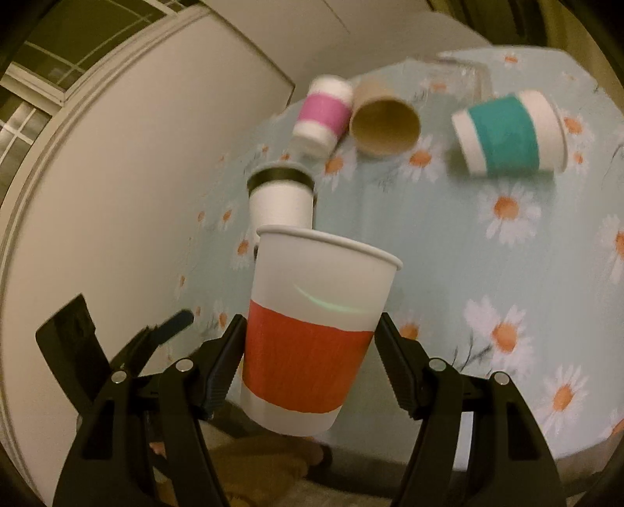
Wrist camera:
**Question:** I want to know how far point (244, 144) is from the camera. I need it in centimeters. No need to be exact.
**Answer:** approx. 45 centimetres

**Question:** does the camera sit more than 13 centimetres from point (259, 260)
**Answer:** nope

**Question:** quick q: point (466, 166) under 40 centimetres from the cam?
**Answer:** yep

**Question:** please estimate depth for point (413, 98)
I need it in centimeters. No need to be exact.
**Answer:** approx. 23 centimetres

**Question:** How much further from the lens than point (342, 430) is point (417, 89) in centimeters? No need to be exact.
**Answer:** approx. 7 centimetres

